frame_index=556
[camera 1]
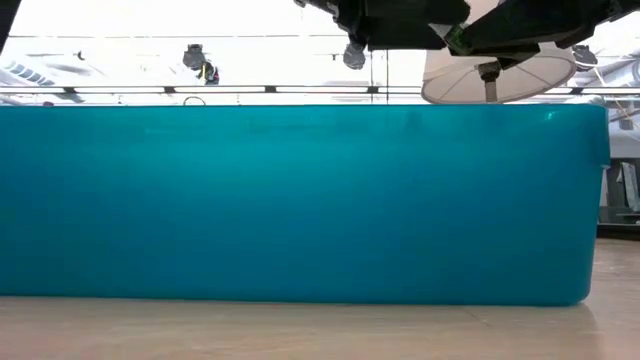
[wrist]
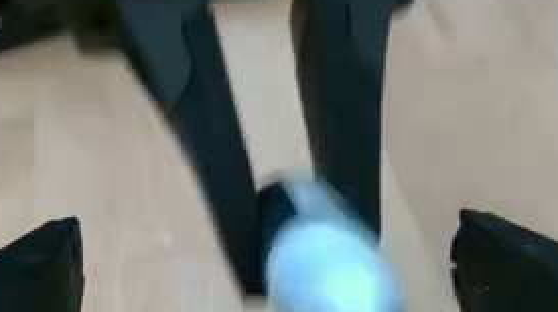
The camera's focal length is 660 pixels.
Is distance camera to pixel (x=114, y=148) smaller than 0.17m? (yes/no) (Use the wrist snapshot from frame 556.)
no

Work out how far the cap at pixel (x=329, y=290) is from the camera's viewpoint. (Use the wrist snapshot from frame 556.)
0.087m

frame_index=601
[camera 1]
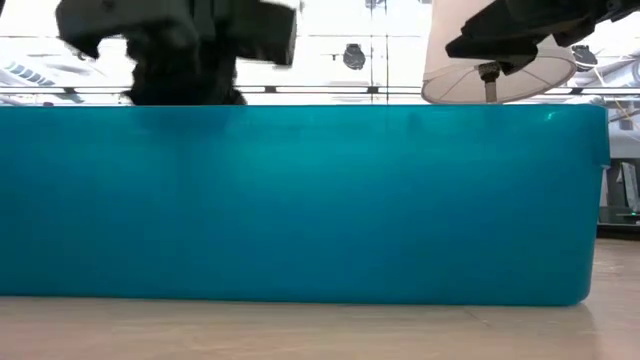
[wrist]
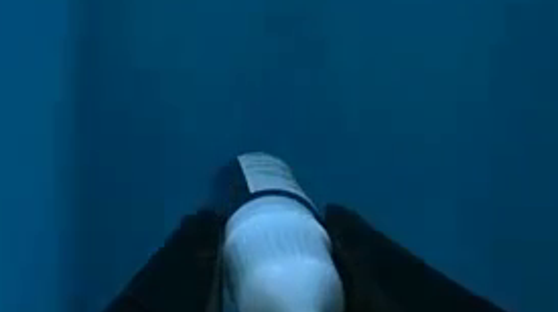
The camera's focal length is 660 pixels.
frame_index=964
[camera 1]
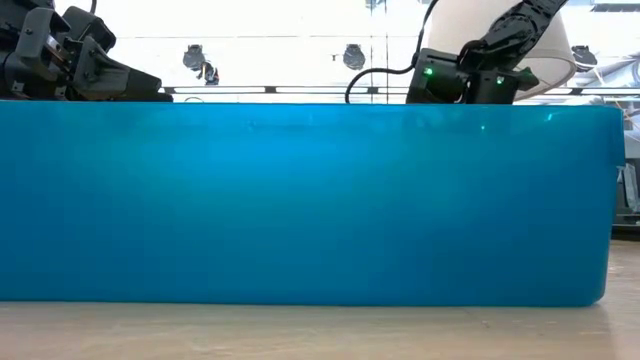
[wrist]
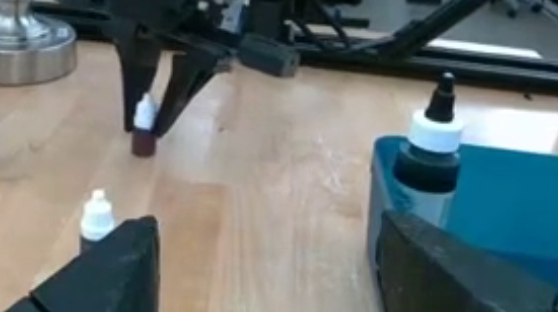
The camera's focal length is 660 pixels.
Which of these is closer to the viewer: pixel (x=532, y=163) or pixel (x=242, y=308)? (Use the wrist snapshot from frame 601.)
pixel (x=242, y=308)

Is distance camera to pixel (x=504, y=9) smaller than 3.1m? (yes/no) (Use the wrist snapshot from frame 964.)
no

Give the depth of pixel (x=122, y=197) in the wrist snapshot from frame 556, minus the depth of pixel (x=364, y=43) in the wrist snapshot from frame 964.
-0.403m

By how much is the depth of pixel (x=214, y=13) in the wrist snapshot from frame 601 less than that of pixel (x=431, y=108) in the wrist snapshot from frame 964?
0.219m

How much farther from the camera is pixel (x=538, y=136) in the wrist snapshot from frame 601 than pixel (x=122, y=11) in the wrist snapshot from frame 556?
0.048m

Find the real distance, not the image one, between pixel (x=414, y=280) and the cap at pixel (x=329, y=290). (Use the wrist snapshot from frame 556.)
0.203m

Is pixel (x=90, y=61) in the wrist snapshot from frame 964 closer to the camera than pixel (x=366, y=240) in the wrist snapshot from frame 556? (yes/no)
no

